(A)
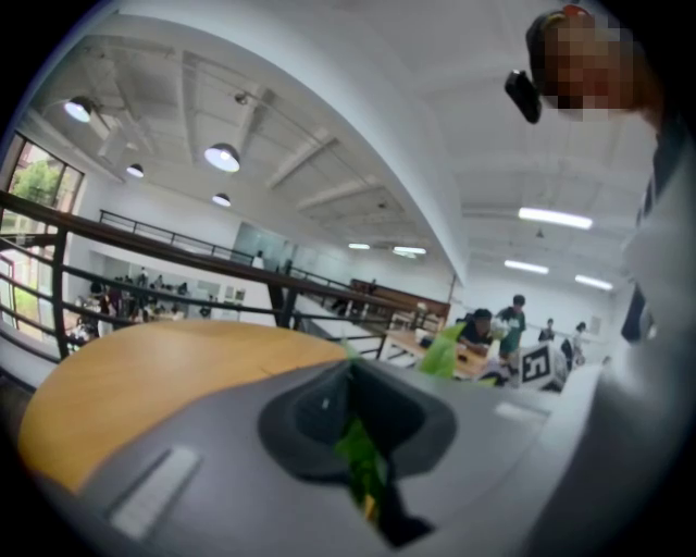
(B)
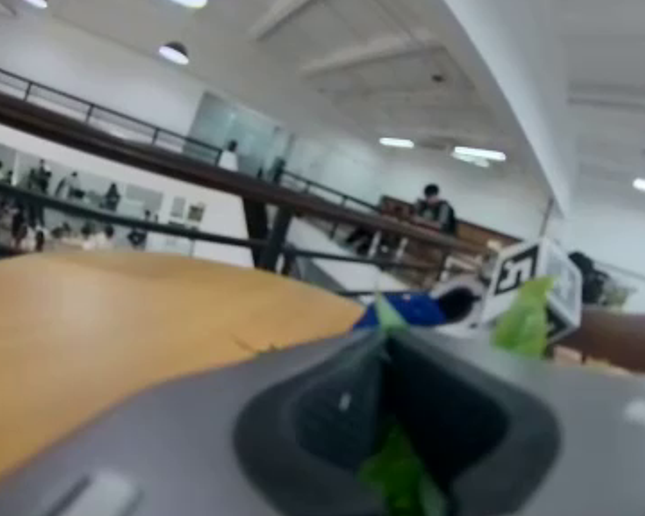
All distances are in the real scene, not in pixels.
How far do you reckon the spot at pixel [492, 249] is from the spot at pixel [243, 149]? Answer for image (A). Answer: approx. 25.8 ft
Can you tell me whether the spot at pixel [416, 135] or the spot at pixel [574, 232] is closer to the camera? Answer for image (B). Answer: the spot at pixel [574, 232]
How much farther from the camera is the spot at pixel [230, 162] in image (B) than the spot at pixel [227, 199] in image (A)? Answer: 5.3 ft
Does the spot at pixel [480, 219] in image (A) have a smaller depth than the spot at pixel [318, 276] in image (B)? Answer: yes
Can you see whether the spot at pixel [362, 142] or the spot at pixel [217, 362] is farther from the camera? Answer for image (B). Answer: the spot at pixel [362, 142]
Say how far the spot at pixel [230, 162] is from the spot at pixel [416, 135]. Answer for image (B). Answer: approx. 15.0 ft
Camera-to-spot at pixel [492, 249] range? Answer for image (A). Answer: approx. 14.0 ft
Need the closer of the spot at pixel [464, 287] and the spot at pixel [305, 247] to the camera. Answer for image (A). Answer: the spot at pixel [464, 287]
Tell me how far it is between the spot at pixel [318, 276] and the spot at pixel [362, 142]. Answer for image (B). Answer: approx. 14.5 ft
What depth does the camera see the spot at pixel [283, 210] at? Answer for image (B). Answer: approx. 3.3 ft
